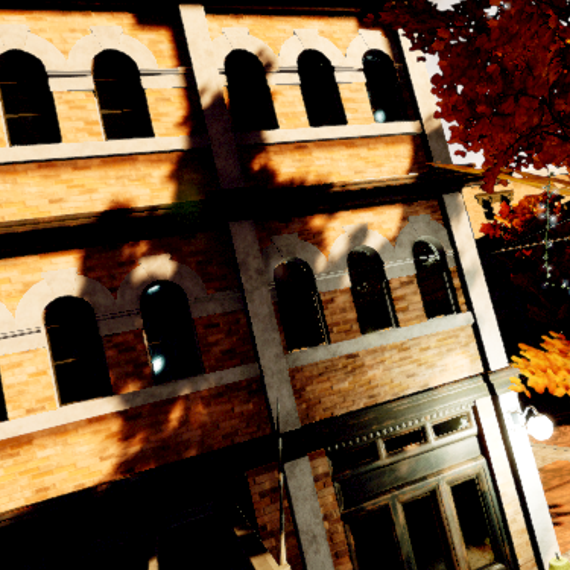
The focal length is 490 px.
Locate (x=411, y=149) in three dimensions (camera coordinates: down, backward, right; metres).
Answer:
(-1.91, -6.85, 1.82)

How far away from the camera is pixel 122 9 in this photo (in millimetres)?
6260

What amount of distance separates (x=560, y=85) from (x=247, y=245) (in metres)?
3.58

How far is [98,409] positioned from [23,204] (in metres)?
2.31

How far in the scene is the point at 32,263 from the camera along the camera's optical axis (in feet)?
18.0

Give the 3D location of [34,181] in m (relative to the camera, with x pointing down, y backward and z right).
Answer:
(-1.09, -5.58, -2.66)

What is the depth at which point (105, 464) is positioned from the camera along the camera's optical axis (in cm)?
521

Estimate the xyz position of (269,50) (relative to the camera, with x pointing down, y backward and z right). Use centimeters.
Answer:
(-307, -662, -16)

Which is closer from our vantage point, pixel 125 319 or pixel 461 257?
pixel 125 319

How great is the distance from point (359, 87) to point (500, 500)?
19.5 ft

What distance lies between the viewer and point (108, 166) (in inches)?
228

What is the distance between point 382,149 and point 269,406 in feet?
12.5

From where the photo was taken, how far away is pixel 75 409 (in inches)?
204

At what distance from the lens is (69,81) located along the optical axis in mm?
5894

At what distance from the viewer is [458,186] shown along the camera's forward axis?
666cm

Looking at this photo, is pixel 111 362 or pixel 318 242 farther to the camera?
pixel 318 242

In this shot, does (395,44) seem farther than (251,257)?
Yes

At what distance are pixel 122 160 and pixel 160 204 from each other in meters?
0.69

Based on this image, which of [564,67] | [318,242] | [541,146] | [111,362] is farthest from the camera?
[318,242]

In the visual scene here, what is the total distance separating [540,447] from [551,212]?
15.0 meters

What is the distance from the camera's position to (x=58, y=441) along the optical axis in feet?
16.9

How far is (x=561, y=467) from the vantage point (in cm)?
1148

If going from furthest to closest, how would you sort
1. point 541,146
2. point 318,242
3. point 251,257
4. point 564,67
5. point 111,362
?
1. point 318,242
2. point 251,257
3. point 111,362
4. point 564,67
5. point 541,146
